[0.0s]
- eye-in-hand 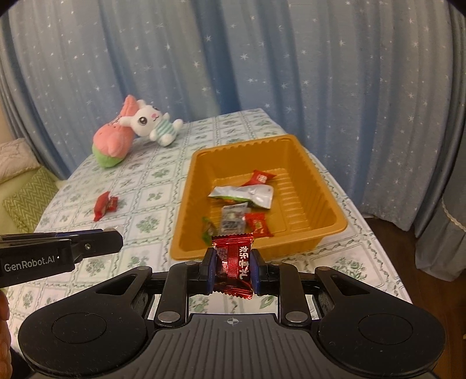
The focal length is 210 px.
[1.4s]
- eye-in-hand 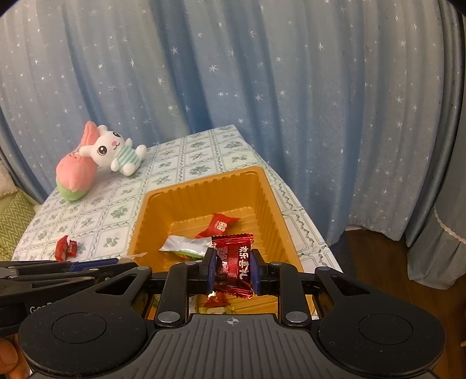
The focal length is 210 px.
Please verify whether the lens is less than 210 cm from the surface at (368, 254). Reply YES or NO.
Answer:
YES
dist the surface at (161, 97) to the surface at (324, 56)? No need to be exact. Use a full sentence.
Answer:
The direct distance between the surface at (161, 97) and the surface at (324, 56) works out to 57 cm.
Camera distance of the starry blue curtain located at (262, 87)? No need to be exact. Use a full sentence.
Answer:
From the viewpoint of this photo, the starry blue curtain located at (262, 87) is 72 cm away.
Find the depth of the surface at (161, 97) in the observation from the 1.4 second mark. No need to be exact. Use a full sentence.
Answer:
The estimated depth of the surface at (161, 97) in the observation from the 1.4 second mark from the camera is 67 cm.
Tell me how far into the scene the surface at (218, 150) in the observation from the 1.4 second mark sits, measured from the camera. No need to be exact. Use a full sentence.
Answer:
The camera is separated from the surface at (218, 150) in the observation from the 1.4 second mark by 60 cm.
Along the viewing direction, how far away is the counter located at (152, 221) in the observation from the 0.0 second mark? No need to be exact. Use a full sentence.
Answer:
The camera is separated from the counter located at (152, 221) in the observation from the 0.0 second mark by 40 cm.
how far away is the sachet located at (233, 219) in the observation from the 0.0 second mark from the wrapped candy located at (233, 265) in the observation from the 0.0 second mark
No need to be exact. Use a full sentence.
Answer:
A string stretched from the wrapped candy located at (233, 265) in the observation from the 0.0 second mark to the sachet located at (233, 219) in the observation from the 0.0 second mark would measure 20 cm.
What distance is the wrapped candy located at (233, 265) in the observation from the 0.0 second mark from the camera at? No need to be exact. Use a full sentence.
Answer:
The distance from the camera to the wrapped candy located at (233, 265) in the observation from the 0.0 second mark is 13 cm.
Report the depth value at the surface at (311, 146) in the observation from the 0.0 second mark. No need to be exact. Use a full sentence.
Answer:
The surface at (311, 146) in the observation from the 0.0 second mark is at a depth of 92 cm.
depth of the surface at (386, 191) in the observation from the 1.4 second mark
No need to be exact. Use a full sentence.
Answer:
The surface at (386, 191) in the observation from the 1.4 second mark has a depth from the camera of 93 cm.
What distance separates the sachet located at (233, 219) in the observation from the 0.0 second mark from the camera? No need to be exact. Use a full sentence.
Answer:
In camera coordinates, the sachet located at (233, 219) in the observation from the 0.0 second mark has a depth of 33 cm.
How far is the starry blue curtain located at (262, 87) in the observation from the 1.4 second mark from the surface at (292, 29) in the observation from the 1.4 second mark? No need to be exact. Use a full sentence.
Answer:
The 3D distance between the starry blue curtain located at (262, 87) in the observation from the 1.4 second mark and the surface at (292, 29) in the observation from the 1.4 second mark comes to 26 cm.
